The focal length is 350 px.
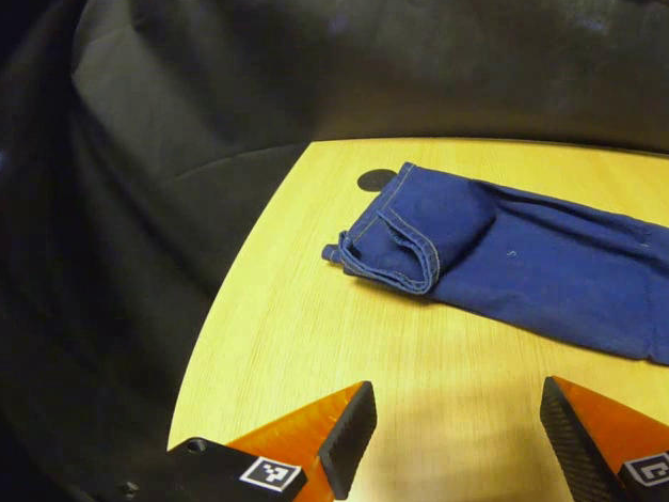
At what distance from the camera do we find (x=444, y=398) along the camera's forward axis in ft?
0.559

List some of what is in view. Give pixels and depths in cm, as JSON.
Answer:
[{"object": "jeans", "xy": [626, 291], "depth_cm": 18.0}, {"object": "bench", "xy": [434, 371], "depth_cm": 18.3}]

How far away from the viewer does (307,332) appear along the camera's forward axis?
9.03 inches

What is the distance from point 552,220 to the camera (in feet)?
0.781

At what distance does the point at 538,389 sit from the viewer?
0.156 m

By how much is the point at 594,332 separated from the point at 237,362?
0.796ft

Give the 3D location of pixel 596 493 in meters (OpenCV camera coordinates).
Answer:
(0.058, 0.075, 0.047)

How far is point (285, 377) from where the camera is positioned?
0.206 meters

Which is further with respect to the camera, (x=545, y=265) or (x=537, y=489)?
(x=545, y=265)

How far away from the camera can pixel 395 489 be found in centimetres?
14.1

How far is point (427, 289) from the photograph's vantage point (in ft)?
0.709

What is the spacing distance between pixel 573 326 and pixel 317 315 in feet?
0.572

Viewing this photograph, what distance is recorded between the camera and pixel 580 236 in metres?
0.222

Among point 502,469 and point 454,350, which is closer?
point 502,469

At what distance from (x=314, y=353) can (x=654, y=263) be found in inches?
10.81

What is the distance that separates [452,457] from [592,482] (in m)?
0.109

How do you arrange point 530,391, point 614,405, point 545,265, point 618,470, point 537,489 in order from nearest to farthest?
point 618,470 < point 614,405 < point 537,489 < point 530,391 < point 545,265

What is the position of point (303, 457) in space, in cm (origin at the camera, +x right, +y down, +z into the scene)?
(-1.5, 6.8, 8.5)
